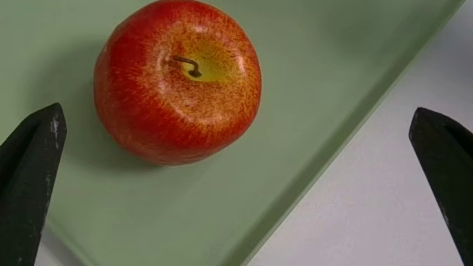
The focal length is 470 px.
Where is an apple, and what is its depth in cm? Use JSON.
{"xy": [177, 83], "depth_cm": 19.9}
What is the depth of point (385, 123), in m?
0.322
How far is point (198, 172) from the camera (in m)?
0.265
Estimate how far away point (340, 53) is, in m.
0.320
